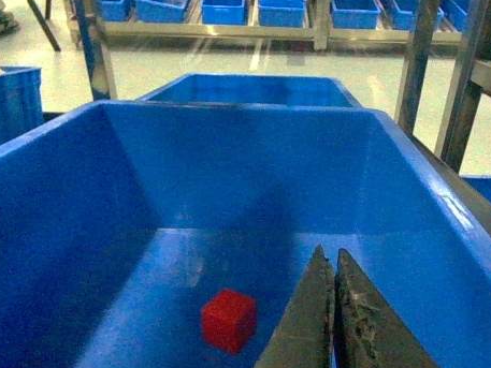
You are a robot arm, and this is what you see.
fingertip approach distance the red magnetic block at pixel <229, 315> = 0.17 m.
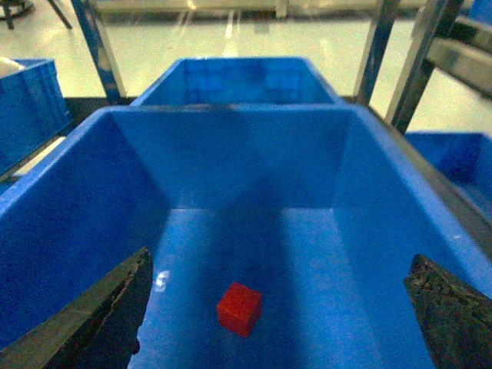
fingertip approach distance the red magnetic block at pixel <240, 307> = 0.14 m.
